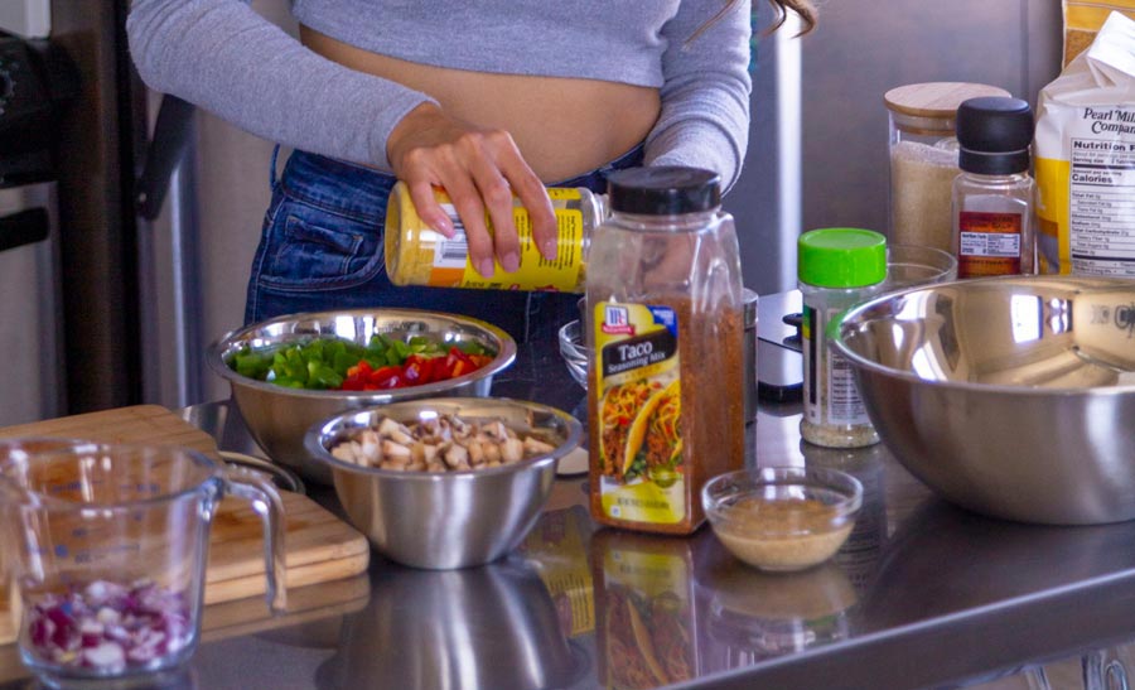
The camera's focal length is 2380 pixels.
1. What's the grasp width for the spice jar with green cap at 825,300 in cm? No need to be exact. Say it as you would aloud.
six centimetres
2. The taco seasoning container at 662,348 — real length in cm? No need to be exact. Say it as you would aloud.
twenty-two centimetres
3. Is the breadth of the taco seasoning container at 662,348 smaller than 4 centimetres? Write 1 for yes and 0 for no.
0
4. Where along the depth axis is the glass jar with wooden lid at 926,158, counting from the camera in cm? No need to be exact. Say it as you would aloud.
one hundred eighty centimetres
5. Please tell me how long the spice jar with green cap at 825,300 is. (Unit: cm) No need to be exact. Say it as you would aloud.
fifteen centimetres
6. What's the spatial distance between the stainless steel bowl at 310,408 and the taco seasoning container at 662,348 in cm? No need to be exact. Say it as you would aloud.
twenty-four centimetres
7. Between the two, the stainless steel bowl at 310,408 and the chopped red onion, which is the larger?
the stainless steel bowl
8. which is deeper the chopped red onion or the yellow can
the yellow can
